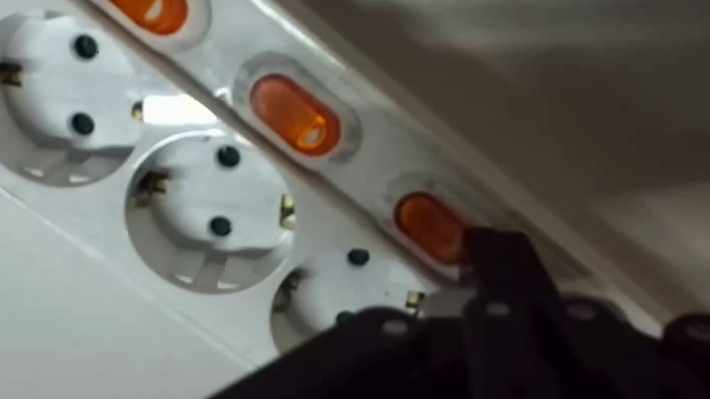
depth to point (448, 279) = 18 cm
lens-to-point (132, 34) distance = 16 cm
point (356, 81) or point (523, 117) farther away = point (523, 117)
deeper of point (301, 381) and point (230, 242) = point (230, 242)
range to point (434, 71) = 20 cm
